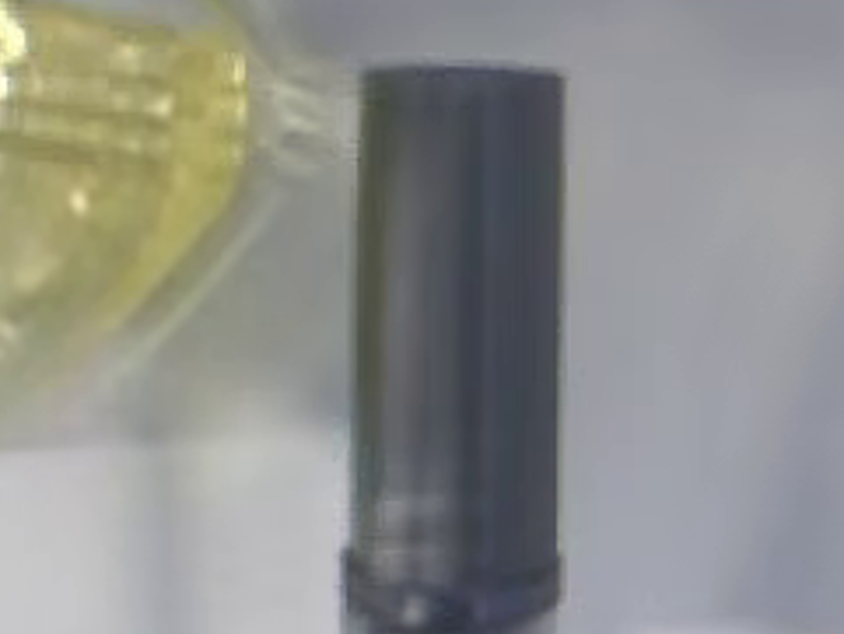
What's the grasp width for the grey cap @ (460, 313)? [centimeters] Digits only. 1.2
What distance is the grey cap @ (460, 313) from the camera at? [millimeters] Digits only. 102
